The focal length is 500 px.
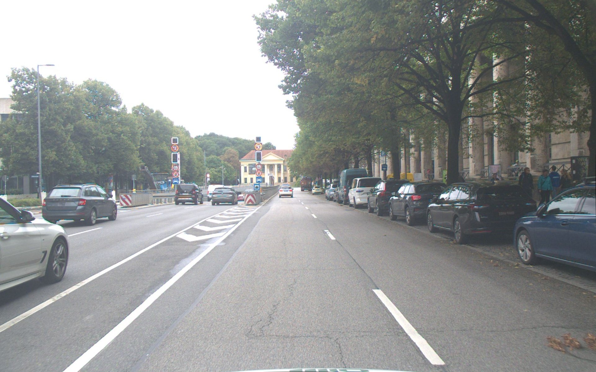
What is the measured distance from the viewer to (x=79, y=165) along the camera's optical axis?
6789 centimetres

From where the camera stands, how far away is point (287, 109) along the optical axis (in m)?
21.0

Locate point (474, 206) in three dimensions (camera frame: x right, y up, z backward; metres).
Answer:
(4.02, -0.53, -11.74)

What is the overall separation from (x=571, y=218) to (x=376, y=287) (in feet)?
11.0

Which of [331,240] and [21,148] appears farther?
[21,148]

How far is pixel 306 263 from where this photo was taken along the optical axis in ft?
31.9

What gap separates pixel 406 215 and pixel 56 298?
13898 mm

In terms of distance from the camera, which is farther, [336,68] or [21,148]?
[21,148]

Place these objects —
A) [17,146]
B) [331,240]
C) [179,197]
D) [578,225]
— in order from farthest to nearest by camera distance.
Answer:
[17,146]
[179,197]
[331,240]
[578,225]

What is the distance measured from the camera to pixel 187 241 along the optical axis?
13844 mm

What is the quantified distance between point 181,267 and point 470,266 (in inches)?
214

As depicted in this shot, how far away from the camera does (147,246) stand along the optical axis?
12.5 metres

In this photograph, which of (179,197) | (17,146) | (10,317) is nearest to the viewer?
(10,317)

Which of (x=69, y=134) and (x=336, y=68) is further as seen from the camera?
(x=69, y=134)

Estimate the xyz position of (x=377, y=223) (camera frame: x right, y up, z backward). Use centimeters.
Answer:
(299, -156, -2009)

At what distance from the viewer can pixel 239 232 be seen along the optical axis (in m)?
16.4

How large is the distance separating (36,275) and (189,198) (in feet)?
108

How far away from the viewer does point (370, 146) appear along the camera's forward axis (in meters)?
43.8

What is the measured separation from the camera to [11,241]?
20.6ft

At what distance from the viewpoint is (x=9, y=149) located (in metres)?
59.9

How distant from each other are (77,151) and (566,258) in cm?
7249

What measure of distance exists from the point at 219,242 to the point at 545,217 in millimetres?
7998

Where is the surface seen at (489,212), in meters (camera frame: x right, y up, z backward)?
(4.40, -0.67, -11.84)
